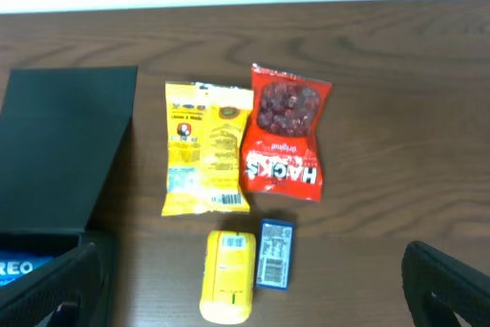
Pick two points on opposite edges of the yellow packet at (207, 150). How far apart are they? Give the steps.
Real size ≈ 16.1 cm
Edge pixels: (206, 210), (209, 84)
Apparent size = √((209 − 206)² + (210 − 84)²) = 126 px
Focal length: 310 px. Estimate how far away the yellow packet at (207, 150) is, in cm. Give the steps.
Depth = focal length × real size / apparent size = 310 × 16.1 / 126 = 39.6 cm
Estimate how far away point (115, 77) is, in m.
0.461
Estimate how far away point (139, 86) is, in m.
0.456
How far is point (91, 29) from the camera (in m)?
0.488
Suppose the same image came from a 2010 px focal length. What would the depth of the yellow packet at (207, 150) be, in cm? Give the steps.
Depth = focal length × real size / apparent size = 2010 × 16.1 / 126 = 256.8 cm
